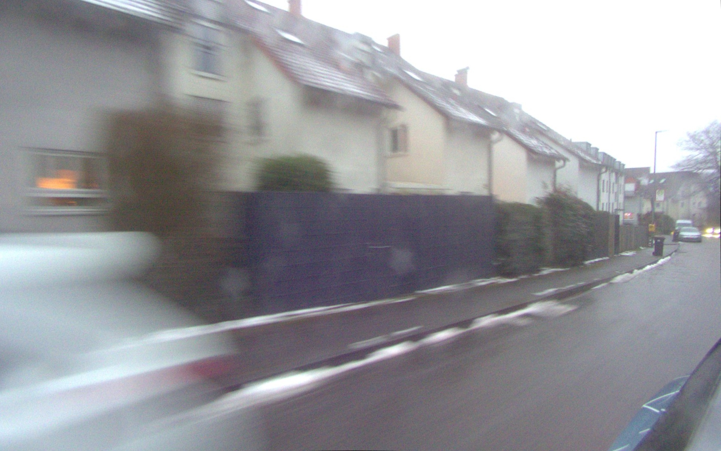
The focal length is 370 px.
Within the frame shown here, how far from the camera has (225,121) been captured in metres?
4.97

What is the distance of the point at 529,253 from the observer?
384 inches

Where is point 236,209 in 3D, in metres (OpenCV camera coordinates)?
(-1.81, -0.18, 5.65)

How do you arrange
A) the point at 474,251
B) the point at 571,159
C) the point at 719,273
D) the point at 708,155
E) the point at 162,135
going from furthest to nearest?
the point at 708,155 → the point at 571,159 → the point at 719,273 → the point at 474,251 → the point at 162,135

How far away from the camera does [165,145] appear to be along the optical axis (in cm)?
462

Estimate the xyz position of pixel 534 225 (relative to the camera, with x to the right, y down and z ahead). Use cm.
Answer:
(484, 11, 1011)

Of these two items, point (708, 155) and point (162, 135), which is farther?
point (708, 155)

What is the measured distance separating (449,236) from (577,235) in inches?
251

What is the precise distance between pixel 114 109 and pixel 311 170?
164 inches

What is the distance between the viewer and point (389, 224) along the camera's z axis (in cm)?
661

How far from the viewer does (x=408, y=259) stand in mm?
7023

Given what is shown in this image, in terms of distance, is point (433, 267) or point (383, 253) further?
point (433, 267)

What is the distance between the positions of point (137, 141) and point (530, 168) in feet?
56.7

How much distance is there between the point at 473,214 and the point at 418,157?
7042 mm

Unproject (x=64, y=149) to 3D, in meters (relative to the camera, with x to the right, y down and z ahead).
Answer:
(-5.42, -1.28, 6.93)

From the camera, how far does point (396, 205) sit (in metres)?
6.79

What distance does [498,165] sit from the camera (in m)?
19.0

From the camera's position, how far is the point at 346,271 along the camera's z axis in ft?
19.6

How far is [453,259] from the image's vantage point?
7.85 m

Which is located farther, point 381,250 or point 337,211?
point 381,250

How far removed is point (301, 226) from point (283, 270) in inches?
26.0

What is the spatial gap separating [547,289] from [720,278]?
7215 millimetres

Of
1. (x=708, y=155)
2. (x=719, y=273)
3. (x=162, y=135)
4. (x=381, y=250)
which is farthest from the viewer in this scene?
(x=708, y=155)
